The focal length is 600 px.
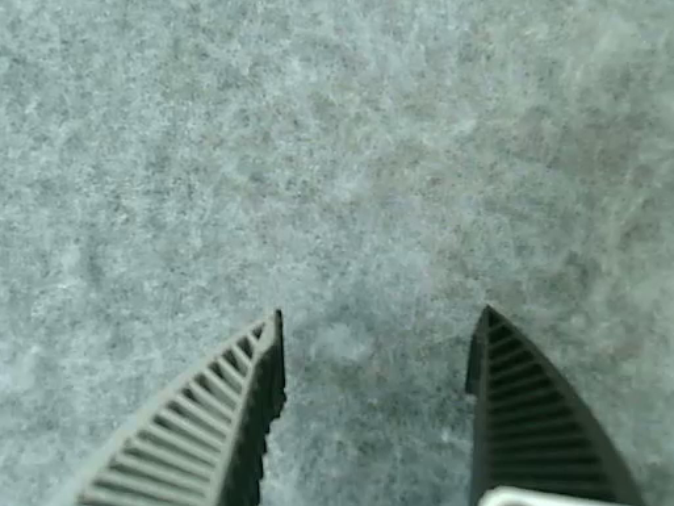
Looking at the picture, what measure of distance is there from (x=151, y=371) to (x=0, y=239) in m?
0.038

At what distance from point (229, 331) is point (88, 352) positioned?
26 mm

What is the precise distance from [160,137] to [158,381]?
47 millimetres

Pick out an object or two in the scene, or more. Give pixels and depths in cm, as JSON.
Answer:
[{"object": "grey tabletop", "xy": [321, 104], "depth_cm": 11.7}]

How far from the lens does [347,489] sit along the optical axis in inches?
4.34

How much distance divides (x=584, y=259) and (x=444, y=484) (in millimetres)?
50

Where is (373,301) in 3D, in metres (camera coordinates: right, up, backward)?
(0.007, -0.009, -0.113)

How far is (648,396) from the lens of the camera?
11.3 centimetres

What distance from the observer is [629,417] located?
112 millimetres

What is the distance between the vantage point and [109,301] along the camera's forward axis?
113 millimetres

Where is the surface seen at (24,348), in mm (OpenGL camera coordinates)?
(-58, -18, -112)

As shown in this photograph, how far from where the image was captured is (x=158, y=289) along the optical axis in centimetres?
11.3

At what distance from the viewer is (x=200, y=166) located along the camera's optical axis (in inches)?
4.56

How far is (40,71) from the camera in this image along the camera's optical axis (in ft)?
0.384

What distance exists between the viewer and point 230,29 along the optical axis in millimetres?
119
